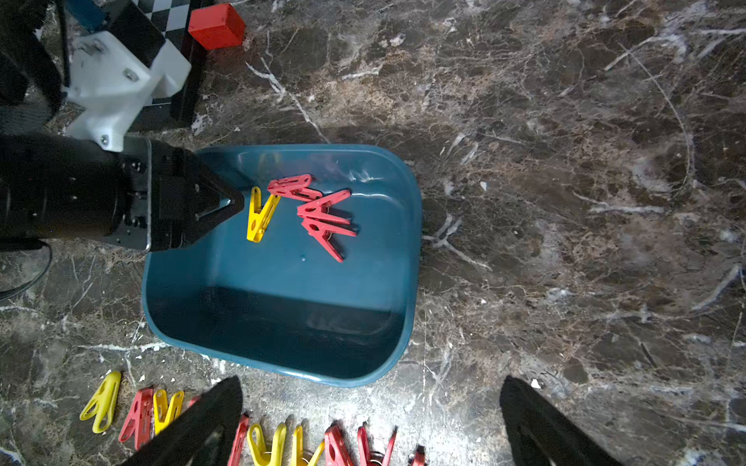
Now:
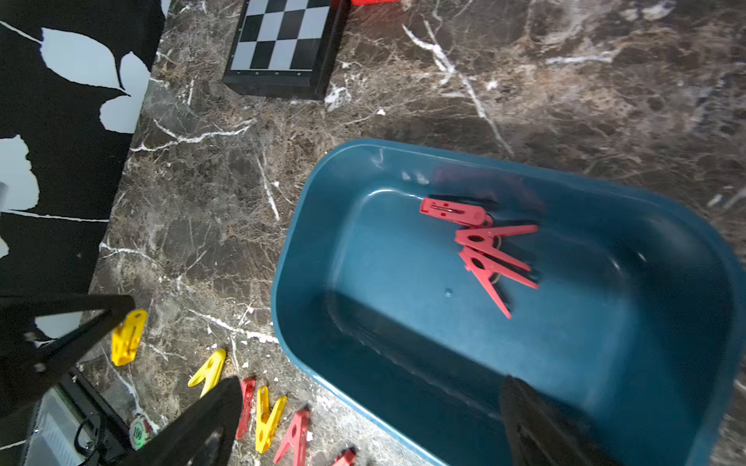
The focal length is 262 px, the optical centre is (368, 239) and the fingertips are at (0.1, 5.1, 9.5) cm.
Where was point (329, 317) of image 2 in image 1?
[212, 307]
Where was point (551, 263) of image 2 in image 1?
[363, 216]
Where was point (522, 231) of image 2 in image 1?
[340, 197]
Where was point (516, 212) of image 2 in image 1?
[334, 183]
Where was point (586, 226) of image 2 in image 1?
[375, 182]
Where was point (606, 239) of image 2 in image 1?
[388, 189]
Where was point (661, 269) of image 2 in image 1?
[411, 200]
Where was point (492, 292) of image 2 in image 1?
[328, 247]
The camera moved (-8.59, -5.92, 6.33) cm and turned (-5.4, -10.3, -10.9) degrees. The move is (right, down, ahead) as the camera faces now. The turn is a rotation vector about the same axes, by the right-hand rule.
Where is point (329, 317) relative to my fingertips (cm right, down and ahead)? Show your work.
Same point in image 1: (212, 307)
Lens distortion: small
Without the rotation = (212, 307) rotated by (5.4, 10.3, 10.9) degrees = (265, 253)
Shift in x = 265 − 329 = -64 px
Pixels from centre = 265 − 368 = -103 px
Depth = (focal length × move right − pixels from centre × move ahead) ÷ shift = (262 × (-8.59) − (-103) × 6.33) ÷ (-64) = (-2250.58 − (-651.99)) ÷ (-64) = -1598.59 ÷ (-64) = 25.0 cm
Right of the camera ≈ -3.7 cm
Down from the camera ≈ 6.9 cm
From the fingertips = (right, down, depth) − fingertips = (-3.7, 6.9, 25.0) − (0.1, 5.1, 9.5) = (-3.8, 1.8, 15.5) cm
Between the fingers? no
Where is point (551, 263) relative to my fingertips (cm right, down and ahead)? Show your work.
Same point in image 1: (363, 216)
Lens distortion: small
Without the rotation = (363, 216) rotated by (5.4, 10.3, 10.9) degrees = (417, 194)
Shift in x = 417 − 551 = -134 px
Pixels from centre = 417 − 368 = 49 px
Depth = (focal length × move right − pixels from centre × move ahead) ÷ shift = (262 × (-8.59) − 49 × 6.33) ÷ (-134) = (-2250.58 − 310.17) ÷ (-134) = -2560.75 ÷ (-134) = 19.1 cm
Right of the camera ≈ 13.3 cm
Down from the camera ≈ 1.6 cm
From the fingertips = (right, down, depth) − fingertips = (13.3, 1.6, 19.1) − (0.1, 5.1, 9.5) = (13.2, -3.5, 9.6) cm
Between the fingers? no
